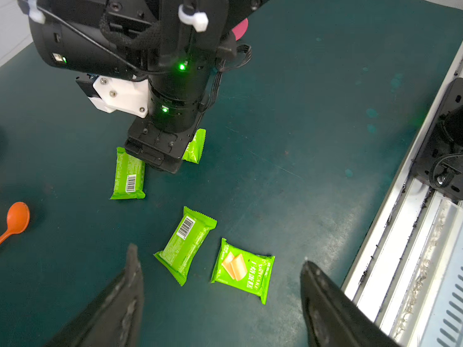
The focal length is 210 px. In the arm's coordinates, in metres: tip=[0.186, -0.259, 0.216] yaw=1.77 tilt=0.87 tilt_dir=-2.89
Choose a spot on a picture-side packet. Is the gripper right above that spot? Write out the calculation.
Picture-side packet: pixel (243, 271)
Where the gripper would land: (231, 257)
Offset right in the picture ≈ 0.014 m
Offset up in the picture ≈ -0.015 m
Picture right, in the arm's axes = (cos(yaw), sin(yaw)) = (cos(1.77), sin(1.77)) = (-0.198, 0.980)
Picture up, in the arm's axes = (-sin(yaw), cos(yaw)) = (-0.980, -0.198)
Move = offset right × picture right + offset up × picture up = 0.014 × (-0.198, 0.980) + (-0.015) × (-0.980, -0.198) = (0.012, 0.017) m
Target = tip + move = (0.186, -0.259) + (0.012, 0.017) = (0.198, -0.242) m
Distance to move = √(0.012² + 0.017²) = 0.021 m
Lined up (within 0.02 m)? 0.021 ≥ 0.02, so no
